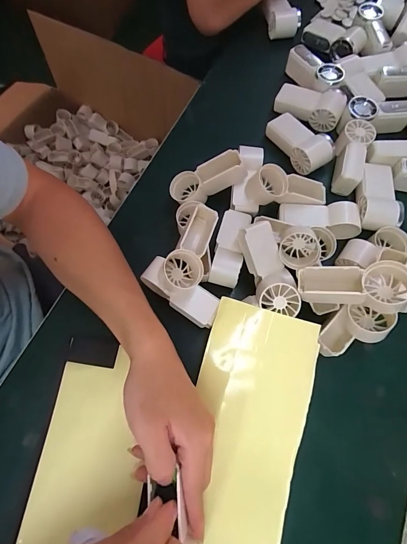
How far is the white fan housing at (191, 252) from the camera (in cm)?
33.5
